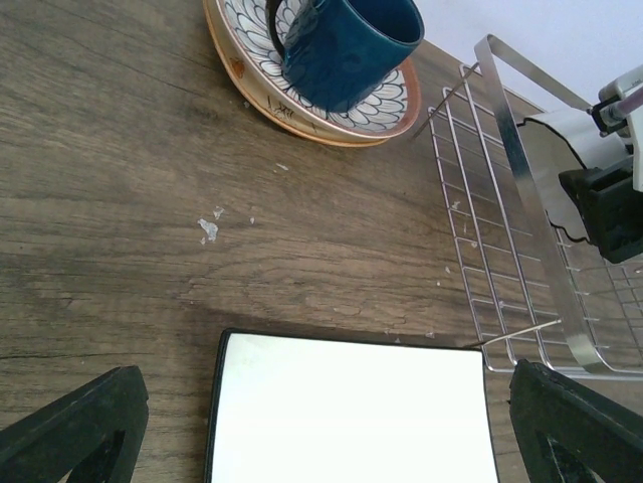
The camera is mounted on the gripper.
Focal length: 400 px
Q1. Which way is the cream plate located at (387,113), left or right of the gripper jaws? Format: JSON
A1. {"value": "right"}

Q2. In the wrist camera image, what side-to-side and up-down translation aligns the tool tip with the dark blue mug? I need it in mm. No need to be exact. Format: JSON Use signs: + is right and down.
A2. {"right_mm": 11, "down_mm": -83}

Q3. How far does the TCP still need to travel forward to reach the level of the cream plate located at (387,113)? I need it in mm. No need to be exact. Format: JSON
A3. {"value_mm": 313}

Q4. Tell me how much farther the gripper must advance to line up with the dark blue mug. I need it in mm. No need to be exact. Format: JSON
A4. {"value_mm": 237}

Q5. In the gripper frame, how far must I translate up or down so I'm aligned with the cream plate located at (387,113)? I need it in mm. No need to be exact. Format: JSON Count down as positive.
A5. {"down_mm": -29}

